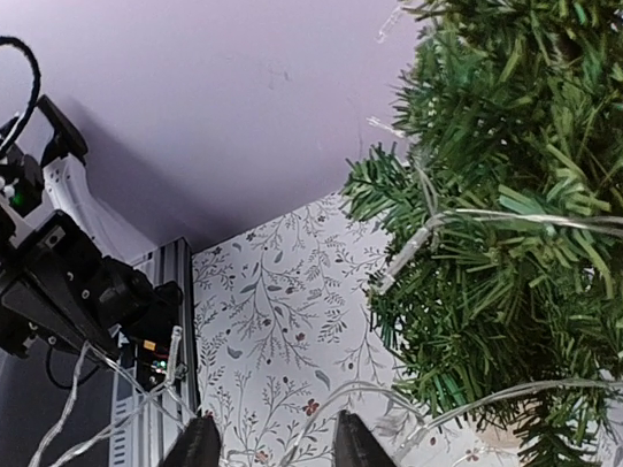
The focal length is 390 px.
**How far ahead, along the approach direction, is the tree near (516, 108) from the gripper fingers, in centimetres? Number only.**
4.6

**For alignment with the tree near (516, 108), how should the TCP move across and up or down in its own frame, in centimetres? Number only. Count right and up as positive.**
[+7.7, +7.9]

